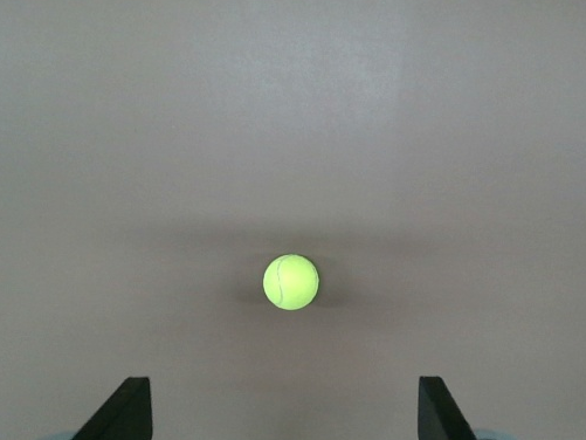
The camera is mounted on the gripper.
**When you look at this photo, can you tell me which of the two, the tennis ball or the surface at (142, 260), is positioned farther away from the camera that took it?**
The surface at (142, 260) sits farther back.

**What depth does the camera see the surface at (446, 179) at, in centimeters?**
It's 54.4 cm away.

**Say the depth of the surface at (439, 204). (in centimeters)**
Approximately 55.0 cm.

